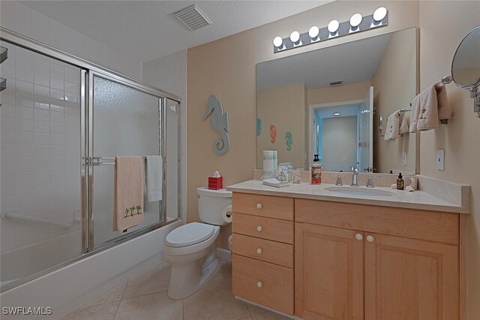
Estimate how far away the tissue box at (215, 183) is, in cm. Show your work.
Opposite edges: (207, 183), (223, 183)
Actual size: about 15.7 cm
Size in the image = 223 - 207 = 16 px
Focal length: about 210 px
Depth = focal length * actual size / size in the image = 210 * 15.7 / 16 = 206.1 cm
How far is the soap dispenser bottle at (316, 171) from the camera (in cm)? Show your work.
Opposite edges: (316, 154), (316, 184)
Actual size: about 24.0 cm
Size in the image = 184 - 154 = 30 px
Depth = focal length * actual size / size in the image = 210 * 24.0 / 30 = 168.0 cm
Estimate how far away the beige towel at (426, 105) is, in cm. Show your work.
Opposite edges: (425, 89), (428, 130)
Actual size: about 21.2 cm
Size in the image = sqrt((428 - 425)^2 + (130 - 89)^2) = 41 px
Depth = focal length * actual size / size in the image = 210 * 21.2 / 41 = 108.6 cm
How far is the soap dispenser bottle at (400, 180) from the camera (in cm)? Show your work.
Opposite edges: (399, 172), (400, 190)
Actual size: about 11.9 cm
Size in the image = sqrt((400 - 399)^2 + (190 - 172)^2) = 18 px
Depth = focal length * actual size / size in the image = 210 * 11.9 / 18 = 138.8 cm
